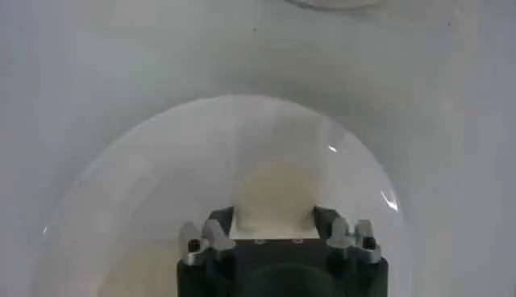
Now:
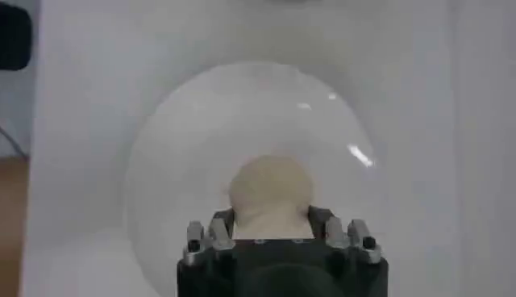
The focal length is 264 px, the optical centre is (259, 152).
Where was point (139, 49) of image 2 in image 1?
[95, 56]
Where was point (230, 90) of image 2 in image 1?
[219, 132]
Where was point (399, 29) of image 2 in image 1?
[476, 60]
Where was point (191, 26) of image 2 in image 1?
[178, 28]
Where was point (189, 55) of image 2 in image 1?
[170, 71]
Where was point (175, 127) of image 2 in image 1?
[129, 178]
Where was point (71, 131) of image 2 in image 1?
out of view
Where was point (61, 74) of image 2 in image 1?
out of view
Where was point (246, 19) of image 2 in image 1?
[260, 26]
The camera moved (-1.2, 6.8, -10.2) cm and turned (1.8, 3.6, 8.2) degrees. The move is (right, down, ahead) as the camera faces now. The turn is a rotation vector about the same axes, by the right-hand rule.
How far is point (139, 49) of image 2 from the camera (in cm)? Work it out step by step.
In image 1: (95, 56)
Lens distortion: small
Corrected for the turn = (95, 56) rotated by (-1.8, -3.6, -8.2) degrees = (61, 88)
Parallax in x = 61 - 139 = -78 px
Pixels from centre = 61 - 259 = -198 px
Depth = (focal length * move right - pixels from centre * move ahead) / parallax = (264 * (-1.2) - (-198) * (-10.2)) / (-78) = (-316.8 - 2019.6) / (-78) = -2336.4 / (-78) = 30.0 cm
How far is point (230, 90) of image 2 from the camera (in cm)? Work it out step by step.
In image 1: (219, 132)
Lens distortion: small
Corrected for the turn = (219, 132) rotated by (-1.8, -3.6, -8.2) degrees = (200, 147)
Parallax in y = 147 - 90 = 57 px
Pixels from centre = 147 - 152 = -5 px
Depth = (focal length * move down - pixels from centre * move ahead) / parallax = (264 * 6.8 - (-5) * (-10.2)) / 57 = (1795.2 - 51) / 57 = 1744.2 / 57 = 30.6 cm
